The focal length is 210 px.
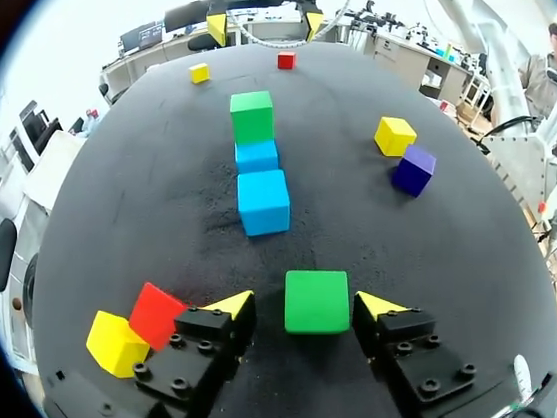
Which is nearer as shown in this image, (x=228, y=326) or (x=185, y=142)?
(x=228, y=326)

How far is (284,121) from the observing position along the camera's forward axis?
229 millimetres

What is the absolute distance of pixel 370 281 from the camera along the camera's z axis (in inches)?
4.87

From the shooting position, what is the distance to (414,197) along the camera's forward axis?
16.3 centimetres

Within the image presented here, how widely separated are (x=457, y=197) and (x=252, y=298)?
21.8cm

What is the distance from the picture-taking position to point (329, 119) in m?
0.23

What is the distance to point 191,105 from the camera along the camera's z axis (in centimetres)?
27.1

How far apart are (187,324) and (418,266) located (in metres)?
0.15

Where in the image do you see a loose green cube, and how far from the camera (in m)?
(317, 301), 0.092 m

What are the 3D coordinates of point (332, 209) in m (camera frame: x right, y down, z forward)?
(0.041, 0.000, 0.158)

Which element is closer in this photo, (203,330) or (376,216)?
(203,330)

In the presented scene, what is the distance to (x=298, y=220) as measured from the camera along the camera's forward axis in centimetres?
15.3

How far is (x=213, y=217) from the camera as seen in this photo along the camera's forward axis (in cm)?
15.7

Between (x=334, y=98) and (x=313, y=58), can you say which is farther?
(x=313, y=58)

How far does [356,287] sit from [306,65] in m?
0.43

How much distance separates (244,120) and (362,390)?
7.64 inches

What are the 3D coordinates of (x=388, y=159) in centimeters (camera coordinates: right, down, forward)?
(11.2, -5.2, 19.2)

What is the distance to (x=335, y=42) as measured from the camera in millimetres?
2025
